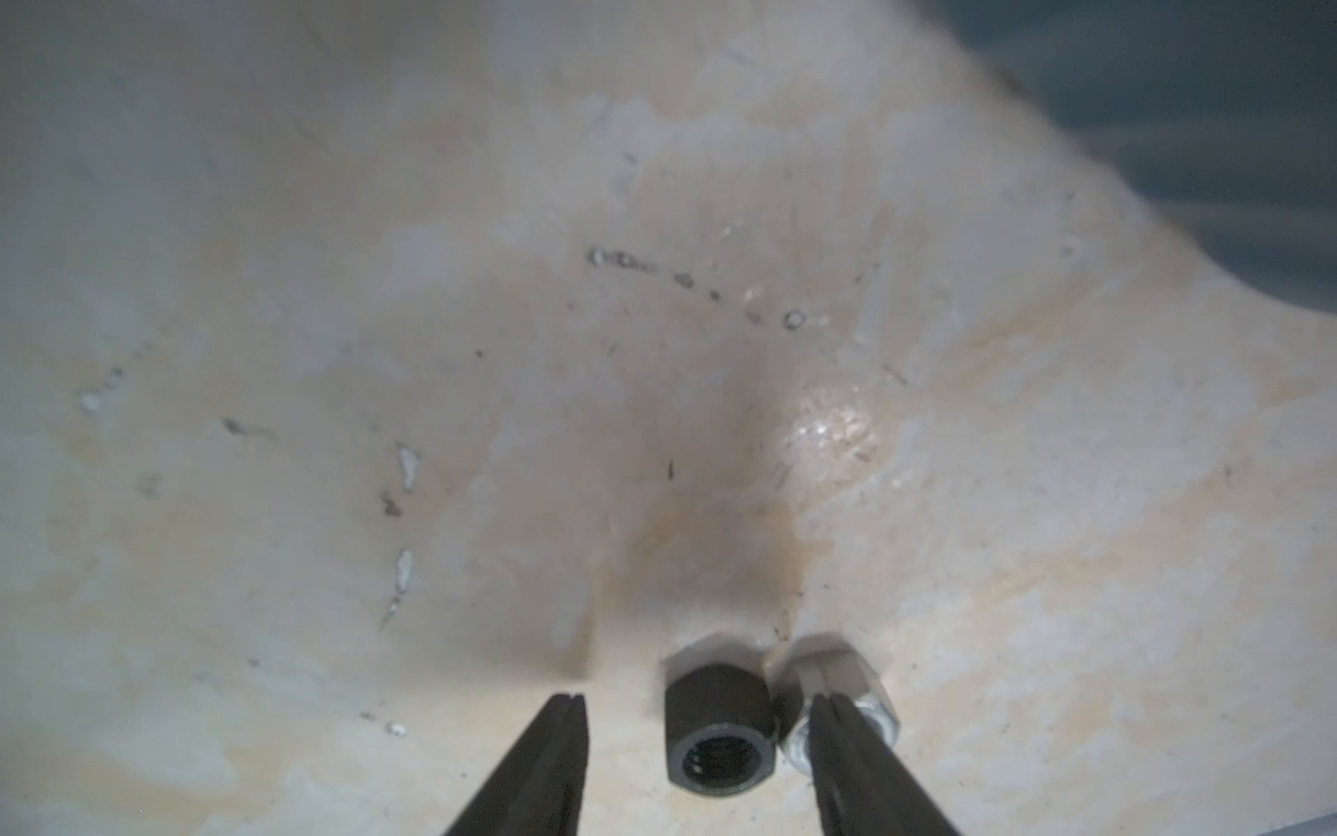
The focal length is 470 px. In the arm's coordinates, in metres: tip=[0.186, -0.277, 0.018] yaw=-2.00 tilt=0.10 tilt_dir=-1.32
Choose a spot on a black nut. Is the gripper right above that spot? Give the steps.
Black nut: at (721, 739)
Where the gripper would land: (685, 708)
Gap right in the image ≈ 0.008 m
Gap up in the image ≈ -0.010 m
Image right, in the arm's axes = (cos(yaw), sin(yaw)) = (cos(-2.00), sin(-2.00)) = (-0.416, -0.909)
Image up, in the arm's axes = (-sin(yaw), cos(yaw)) = (0.909, -0.416)
Move = gap right × image right + gap up × image up = 0.008 × (-0.416, -0.909) + (-0.010) × (0.909, -0.416) = (-0.012, -0.003) m
New position = tip + move = (0.186, -0.277) + (-0.012, -0.003) = (0.174, -0.280) m
Length of the move = √((-0.012)² + (-0.003)²) = 0.012 m
Lined up (within 0.02 m)? 0.012 < 0.02, so yes
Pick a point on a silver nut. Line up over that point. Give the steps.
Silver nut: at (848, 674)
Where the gripper would land: (685, 708)
Gap right in the image ≈ 0.035 m
Gap up in the image ≈ 0.002 m
Image right, in the arm's axes = (cos(yaw), sin(yaw)) = (cos(-2.00), sin(-2.00)) = (-0.416, -0.909)
Image up, in the arm's axes = (-sin(yaw), cos(yaw)) = (0.909, -0.416)
Move = gap right × image right + gap up × image up = 0.035 × (-0.416, -0.909) + 0.002 × (0.909, -0.416) = (-0.013, -0.033) m
New position = tip + move = (0.186, -0.277) + (-0.013, -0.033) = (0.173, -0.310) m
Length of the move = √((-0.013)² + (-0.033)²) = 0.035 m
Lined up to begin with (within 0.02 m)? 0.035 ≥ 0.02, so no
